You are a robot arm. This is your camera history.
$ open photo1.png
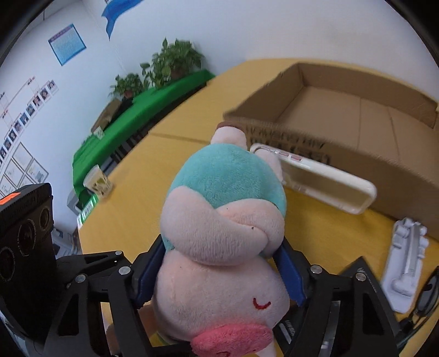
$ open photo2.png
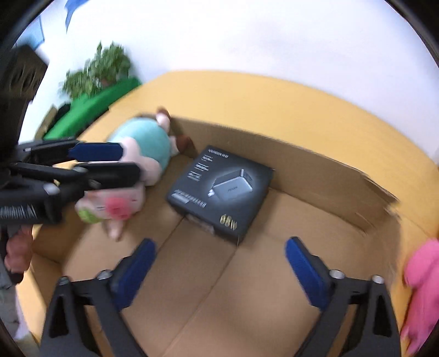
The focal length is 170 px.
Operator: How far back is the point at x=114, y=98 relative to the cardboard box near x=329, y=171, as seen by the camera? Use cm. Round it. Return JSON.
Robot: {"answer_cm": 67}
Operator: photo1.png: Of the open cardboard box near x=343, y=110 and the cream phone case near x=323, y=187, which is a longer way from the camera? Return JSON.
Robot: {"answer": "open cardboard box"}
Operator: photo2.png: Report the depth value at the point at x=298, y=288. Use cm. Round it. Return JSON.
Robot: {"answer_cm": 16}
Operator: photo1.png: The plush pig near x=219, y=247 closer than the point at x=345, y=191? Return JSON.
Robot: {"answer": true}
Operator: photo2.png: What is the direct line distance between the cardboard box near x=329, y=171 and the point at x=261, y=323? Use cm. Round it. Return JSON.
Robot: {"answer_cm": 19}
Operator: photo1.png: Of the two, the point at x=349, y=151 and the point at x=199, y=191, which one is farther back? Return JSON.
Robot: {"answer": "point at x=349, y=151"}
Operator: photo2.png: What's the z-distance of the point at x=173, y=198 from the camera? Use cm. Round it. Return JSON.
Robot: {"answer_cm": 20}
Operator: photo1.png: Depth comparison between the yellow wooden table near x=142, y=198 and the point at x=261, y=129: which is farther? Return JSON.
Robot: {"answer": "yellow wooden table near x=142, y=198"}
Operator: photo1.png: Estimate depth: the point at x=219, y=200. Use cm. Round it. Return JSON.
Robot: {"answer_cm": 9}
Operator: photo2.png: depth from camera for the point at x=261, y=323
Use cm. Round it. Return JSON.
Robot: {"answer_cm": 14}
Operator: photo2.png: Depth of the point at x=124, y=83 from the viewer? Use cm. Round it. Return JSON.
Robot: {"answer_cm": 83}
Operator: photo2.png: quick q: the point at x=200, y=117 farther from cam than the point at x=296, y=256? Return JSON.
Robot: {"answer": true}
